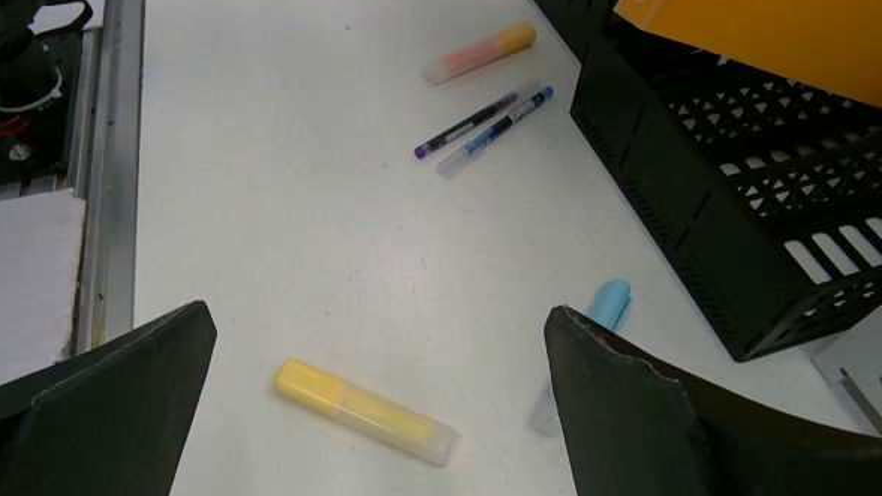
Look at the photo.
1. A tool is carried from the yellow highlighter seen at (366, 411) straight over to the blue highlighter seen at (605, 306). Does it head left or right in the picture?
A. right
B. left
A. right
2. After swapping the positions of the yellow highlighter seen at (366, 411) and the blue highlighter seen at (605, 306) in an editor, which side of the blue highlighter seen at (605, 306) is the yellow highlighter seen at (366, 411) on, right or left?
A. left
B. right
B. right
